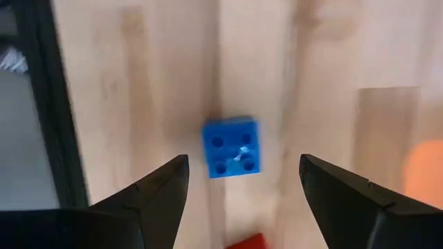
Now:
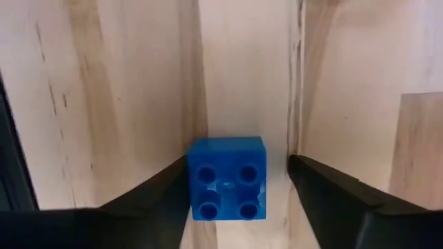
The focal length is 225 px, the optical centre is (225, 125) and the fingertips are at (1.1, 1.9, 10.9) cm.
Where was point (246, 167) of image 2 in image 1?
[245, 134]
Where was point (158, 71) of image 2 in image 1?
[186, 67]
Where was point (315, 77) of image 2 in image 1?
[300, 77]
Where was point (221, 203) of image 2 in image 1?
[228, 162]
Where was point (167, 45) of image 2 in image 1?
[194, 49]
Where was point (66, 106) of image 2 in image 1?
[114, 93]
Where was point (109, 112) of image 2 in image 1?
[147, 98]
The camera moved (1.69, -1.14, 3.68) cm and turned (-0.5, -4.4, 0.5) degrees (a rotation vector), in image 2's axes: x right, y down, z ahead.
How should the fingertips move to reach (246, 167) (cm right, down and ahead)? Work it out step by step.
In image 1: (245, 134)
Lens distortion: small
Without the rotation = (245, 134) rotated by (0.5, 4.4, -0.5) degrees = (263, 132)
Disparity in y = 132 − 167 = -35 px
Pixels from centre = 132 − 125 = 7 px
Depth = (focal length × move down − pixels from centre × move ahead) / disparity = (225 × (-1.14) − 7 × 3.68) / (-35) = (-256.5 − 25.76) / (-35) = -282.26 / (-35) = 8.1 cm
Right of the camera = (x − centre x) × depth / focal length = (246 − 225) × 8.1 / 225 = 0.8 cm
Down from the camera = (y − centre y) × depth / focal length = (167 − 125) × 8.1 / 225 = 1.5 cm
Offset = (right, down, depth) − fingertips = (0.8, 1.5, 8.1) − (1.1, 1.9, 10.9) = (-0.3, -0.4, -2.8) cm
If I closed now, would that point be between the fingertips? maybe
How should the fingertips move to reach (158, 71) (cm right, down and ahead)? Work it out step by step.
In image 1: (186, 67)
Lens distortion: small
Without the rotation = (186, 67) rotated by (0.5, 4.4, -0.5) degrees = (203, 66)
Disparity in x = 203 − 158 = 45 px
Pixels from centre = 203 − 225 = -22 px
Depth = (focal length × move right − pixels from centre × move ahead) / disparity = (225 × 1.69 − (-22) × 3.68) / 45 = (380.25 − (-80.96)) / 45 = 461.21 / 45 = 10.2 cm
Right of the camera = (x − centre x) × depth / focal length = (158 − 225) × 10.2 / 225 = -3.0 cm
Down from the camera = (y − centre y) × depth / focal length = (71 − 125) × 10.2 / 225 = -2.4 cm
Offset = (right, down, depth) − fingertips = (-3.0, -2.4, 10.2) − (1.1, 1.9, 10.9) = (-4.1, -4.3, -0.7) cm
If I closed now, would that point be between the fingertips? no
